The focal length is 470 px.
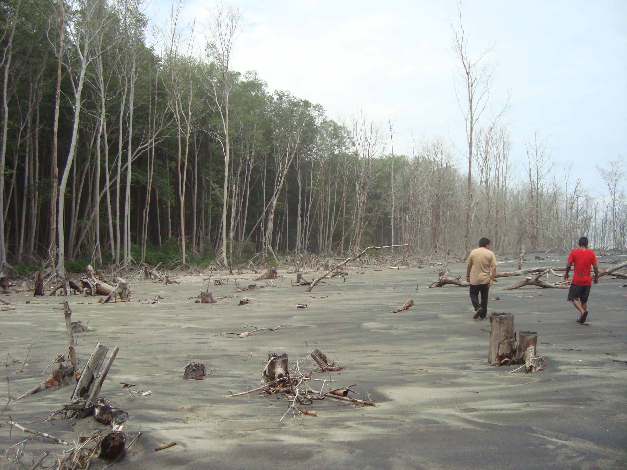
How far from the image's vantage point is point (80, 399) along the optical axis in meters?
3.29

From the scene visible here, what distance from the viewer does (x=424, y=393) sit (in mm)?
4016

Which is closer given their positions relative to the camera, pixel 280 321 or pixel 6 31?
pixel 280 321

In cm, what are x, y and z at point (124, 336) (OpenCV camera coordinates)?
(-266, 143, 664)

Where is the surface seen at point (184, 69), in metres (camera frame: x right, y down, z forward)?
(-7.15, -9.16, 26.17)

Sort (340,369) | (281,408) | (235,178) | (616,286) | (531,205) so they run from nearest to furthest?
(281,408) → (340,369) → (616,286) → (235,178) → (531,205)

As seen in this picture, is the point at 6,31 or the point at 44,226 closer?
the point at 6,31

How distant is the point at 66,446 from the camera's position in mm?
2764

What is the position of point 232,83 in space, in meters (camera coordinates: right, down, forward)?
(-4.55, -8.54, 26.58)

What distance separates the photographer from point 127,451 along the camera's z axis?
275 cm

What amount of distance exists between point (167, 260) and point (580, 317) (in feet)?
70.7

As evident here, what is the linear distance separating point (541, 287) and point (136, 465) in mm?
10912

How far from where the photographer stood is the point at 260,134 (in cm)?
3219

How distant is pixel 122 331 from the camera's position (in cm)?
705

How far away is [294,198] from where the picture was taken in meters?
45.1

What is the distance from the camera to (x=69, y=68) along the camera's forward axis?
17.4m

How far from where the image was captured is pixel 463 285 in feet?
39.3

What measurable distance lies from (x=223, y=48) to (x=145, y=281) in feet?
41.8

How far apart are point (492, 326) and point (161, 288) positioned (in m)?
11.5

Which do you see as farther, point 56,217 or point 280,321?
point 56,217

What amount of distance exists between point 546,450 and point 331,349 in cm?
330

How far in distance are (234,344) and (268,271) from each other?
10688 mm

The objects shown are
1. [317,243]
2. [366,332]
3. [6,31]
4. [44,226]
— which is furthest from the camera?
[317,243]
